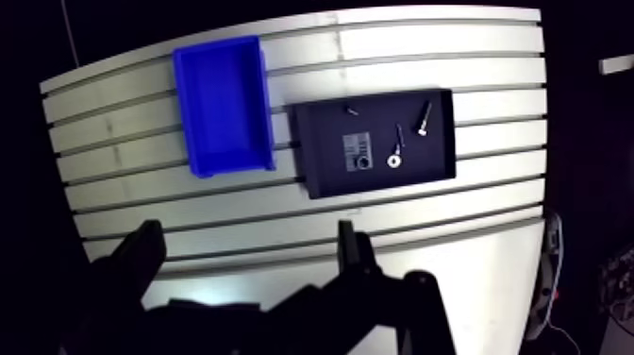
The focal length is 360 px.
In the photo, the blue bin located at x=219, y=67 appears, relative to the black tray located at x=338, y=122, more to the left.
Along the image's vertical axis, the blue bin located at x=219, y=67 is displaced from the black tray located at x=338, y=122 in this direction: up.
